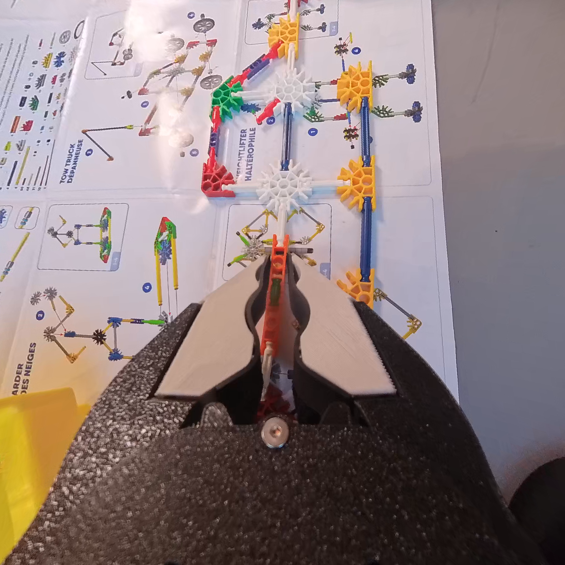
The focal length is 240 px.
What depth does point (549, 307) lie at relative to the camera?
0.129 m

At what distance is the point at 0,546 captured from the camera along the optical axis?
0.139 metres

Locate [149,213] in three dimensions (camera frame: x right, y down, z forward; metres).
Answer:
(-0.097, -0.051, 0.173)

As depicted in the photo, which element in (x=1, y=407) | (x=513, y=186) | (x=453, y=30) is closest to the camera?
(x=1, y=407)

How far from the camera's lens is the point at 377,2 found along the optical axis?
183 millimetres

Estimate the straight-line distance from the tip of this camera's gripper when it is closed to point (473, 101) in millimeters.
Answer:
165

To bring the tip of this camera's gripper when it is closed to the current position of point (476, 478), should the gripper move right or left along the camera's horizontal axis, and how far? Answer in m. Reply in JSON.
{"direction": "right", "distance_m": 0.040}

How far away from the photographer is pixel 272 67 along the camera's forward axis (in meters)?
0.184

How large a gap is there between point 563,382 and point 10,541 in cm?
32.2

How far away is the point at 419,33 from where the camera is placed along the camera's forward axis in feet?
0.566

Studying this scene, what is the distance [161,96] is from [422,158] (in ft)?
0.677

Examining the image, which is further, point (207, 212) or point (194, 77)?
point (194, 77)

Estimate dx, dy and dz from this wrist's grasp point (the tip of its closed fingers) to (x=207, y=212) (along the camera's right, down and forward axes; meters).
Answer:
(-0.053, -0.035, 0.015)

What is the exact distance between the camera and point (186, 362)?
72 millimetres

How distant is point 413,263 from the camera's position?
0.144 metres

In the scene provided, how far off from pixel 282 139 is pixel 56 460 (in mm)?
220

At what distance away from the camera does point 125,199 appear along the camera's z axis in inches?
6.99

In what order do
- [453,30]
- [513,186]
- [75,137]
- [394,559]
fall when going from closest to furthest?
[394,559] → [513,186] → [453,30] → [75,137]

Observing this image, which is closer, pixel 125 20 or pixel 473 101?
pixel 473 101

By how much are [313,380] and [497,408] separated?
0.122 m

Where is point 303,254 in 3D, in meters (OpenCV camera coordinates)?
(0.014, -0.018, 0.154)

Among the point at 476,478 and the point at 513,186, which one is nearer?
the point at 476,478

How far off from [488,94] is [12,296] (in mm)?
359

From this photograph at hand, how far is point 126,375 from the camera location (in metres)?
0.068

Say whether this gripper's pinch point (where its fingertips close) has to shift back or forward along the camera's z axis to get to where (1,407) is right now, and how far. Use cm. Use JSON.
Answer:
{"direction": "back", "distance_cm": 5.2}

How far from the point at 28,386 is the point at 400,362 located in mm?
226

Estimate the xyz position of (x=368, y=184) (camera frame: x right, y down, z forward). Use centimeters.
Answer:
(5.6, -6.4, 15.4)
